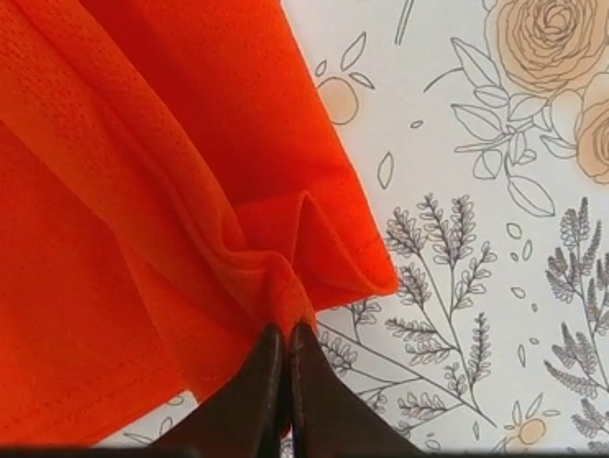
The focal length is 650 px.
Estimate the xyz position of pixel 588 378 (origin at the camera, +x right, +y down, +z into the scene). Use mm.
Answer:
(99, 52, 224)

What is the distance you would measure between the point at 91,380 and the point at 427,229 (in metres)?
0.10

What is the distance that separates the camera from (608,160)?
196 mm

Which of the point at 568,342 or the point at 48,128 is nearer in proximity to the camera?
the point at 48,128

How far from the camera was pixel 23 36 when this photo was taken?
0.13m

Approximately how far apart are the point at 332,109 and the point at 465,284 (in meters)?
0.07

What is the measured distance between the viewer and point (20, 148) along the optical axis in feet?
0.48

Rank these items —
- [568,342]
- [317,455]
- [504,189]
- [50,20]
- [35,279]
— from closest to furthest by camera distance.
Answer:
[317,455] < [50,20] < [35,279] < [504,189] < [568,342]

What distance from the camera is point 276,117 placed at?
16.0 centimetres

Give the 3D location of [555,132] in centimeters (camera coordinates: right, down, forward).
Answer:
(7.2, -2.8, 18.8)

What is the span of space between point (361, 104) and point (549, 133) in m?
0.06

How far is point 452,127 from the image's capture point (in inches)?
7.08

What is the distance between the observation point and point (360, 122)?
0.17 meters

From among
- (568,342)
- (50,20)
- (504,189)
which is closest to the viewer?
(50,20)

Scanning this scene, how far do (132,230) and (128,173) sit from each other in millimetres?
13

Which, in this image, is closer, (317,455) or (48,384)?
(317,455)

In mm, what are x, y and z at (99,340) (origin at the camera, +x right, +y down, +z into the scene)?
(-53, 29, 166)

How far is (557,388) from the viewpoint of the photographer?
0.22 m

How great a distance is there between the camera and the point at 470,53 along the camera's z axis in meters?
0.17

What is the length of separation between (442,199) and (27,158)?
4.36 inches

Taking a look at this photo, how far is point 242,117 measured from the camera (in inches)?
6.23

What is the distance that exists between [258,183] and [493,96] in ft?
0.23

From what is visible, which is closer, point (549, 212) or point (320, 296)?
point (320, 296)
